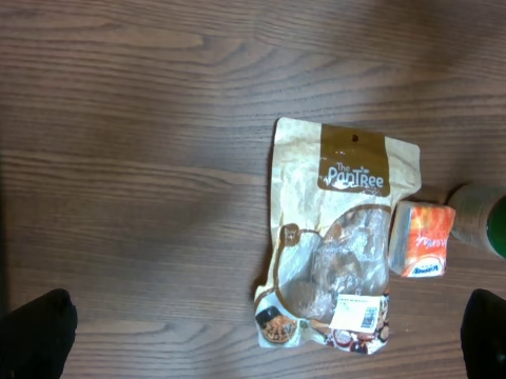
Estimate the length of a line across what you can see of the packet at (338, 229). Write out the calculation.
True span: about 21.3 cm
Edge pixels: (324, 343), (351, 129)
Span in the image = sqrt((351 - 324)^2 + (343 - 129)^2) = 216 px
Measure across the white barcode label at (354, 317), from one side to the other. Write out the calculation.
True span: about 3.5 cm
Edge pixels: (353, 331), (357, 296)
Span in the image = sqrt((357 - 353)^2 + (331 - 296)^2) = 35 px
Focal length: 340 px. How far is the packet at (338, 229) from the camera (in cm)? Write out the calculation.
Distance = focal length * true span / span in the image = 340 * 21.3 / 216 = 33.5 cm
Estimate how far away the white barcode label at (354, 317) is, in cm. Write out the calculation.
Distance = focal length * true span / span in the image = 340 * 3.5 / 35 = 34.0 cm
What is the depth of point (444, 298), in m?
0.383
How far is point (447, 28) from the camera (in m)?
0.341
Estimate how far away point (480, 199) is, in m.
0.324
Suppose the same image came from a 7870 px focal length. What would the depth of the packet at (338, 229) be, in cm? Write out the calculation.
Distance = focal length * true span / span in the image = 7870 * 21.3 / 216 = 776.1 cm
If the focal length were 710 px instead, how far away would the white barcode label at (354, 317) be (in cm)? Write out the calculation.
Distance = focal length * true span / span in the image = 710 * 3.5 / 35 = 71.0 cm
